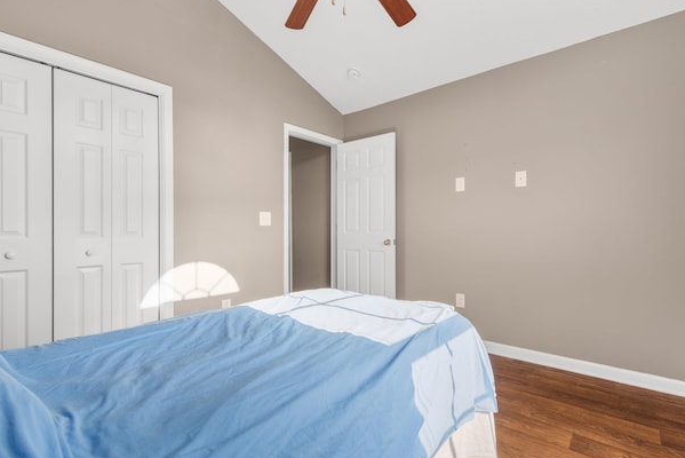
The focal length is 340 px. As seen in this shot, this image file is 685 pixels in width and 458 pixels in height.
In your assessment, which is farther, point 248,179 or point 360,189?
point 360,189

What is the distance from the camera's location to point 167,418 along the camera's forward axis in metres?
0.71

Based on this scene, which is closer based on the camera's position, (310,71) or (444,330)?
(444,330)

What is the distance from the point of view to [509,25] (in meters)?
2.49

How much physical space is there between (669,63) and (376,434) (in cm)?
291

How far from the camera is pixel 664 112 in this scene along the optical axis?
221 centimetres

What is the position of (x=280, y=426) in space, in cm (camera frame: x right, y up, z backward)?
(-13, -42, -71)

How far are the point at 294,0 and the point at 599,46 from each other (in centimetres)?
226

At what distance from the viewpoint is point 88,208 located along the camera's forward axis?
6.93 feet

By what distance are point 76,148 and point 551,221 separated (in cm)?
333

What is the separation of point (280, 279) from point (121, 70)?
6.66ft

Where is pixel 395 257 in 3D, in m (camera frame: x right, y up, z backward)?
(0.53, -0.28, -3.40)

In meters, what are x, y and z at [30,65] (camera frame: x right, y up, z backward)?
(-1.78, 0.93, -1.90)

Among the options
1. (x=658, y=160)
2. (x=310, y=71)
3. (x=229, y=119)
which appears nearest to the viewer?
(x=658, y=160)

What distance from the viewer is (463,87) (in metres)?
3.04

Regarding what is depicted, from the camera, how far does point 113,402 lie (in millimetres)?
767

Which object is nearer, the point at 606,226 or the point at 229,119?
the point at 606,226

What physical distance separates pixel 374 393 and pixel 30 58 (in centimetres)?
255

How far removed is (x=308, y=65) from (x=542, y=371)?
10.8 feet

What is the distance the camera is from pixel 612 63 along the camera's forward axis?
239 centimetres

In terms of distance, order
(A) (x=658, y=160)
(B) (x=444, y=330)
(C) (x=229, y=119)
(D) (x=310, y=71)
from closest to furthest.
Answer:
(B) (x=444, y=330) → (A) (x=658, y=160) → (C) (x=229, y=119) → (D) (x=310, y=71)

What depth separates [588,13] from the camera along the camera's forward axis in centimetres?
230

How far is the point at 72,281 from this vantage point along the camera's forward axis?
2.05m
